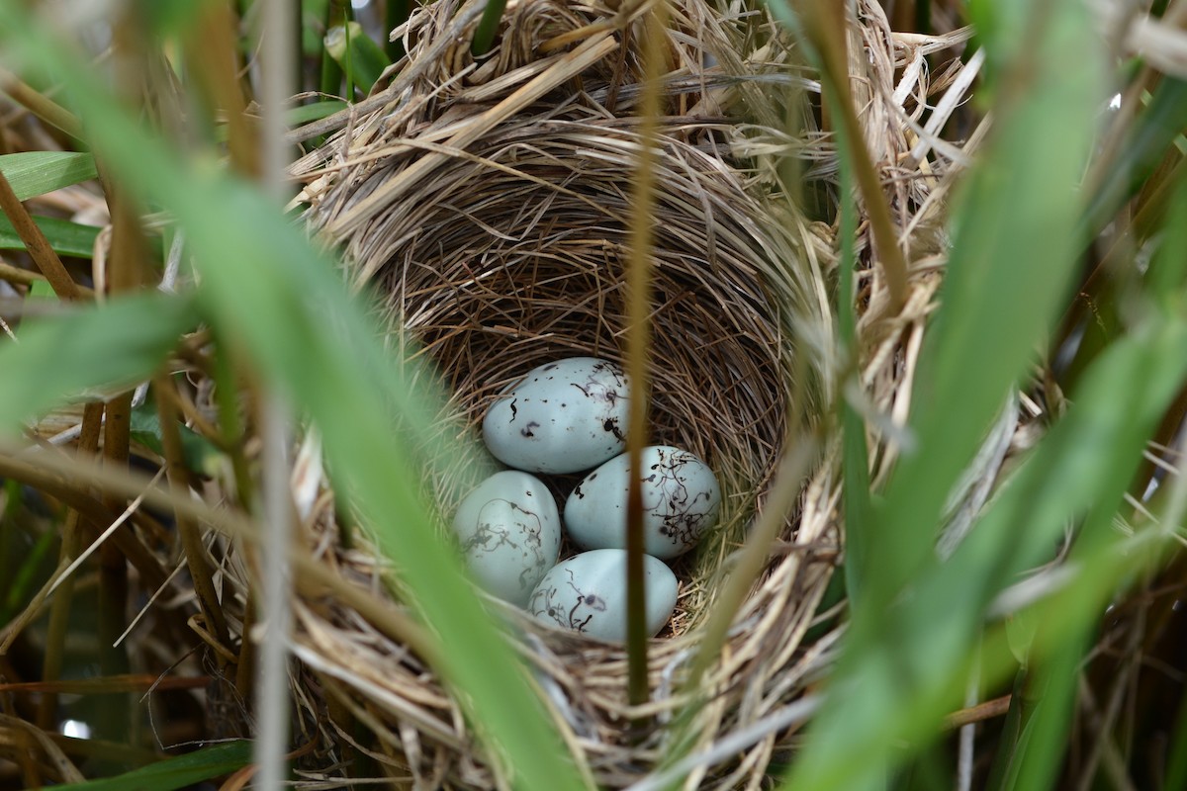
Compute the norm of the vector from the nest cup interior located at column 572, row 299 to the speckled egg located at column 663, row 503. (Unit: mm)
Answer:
39
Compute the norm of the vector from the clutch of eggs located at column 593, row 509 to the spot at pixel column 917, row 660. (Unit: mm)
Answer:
102
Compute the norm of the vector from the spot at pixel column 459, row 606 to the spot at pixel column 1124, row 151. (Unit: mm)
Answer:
79
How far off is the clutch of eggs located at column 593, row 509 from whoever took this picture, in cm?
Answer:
21.1
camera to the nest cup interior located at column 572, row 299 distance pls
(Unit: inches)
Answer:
8.8
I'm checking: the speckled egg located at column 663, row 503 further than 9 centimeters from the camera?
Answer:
yes
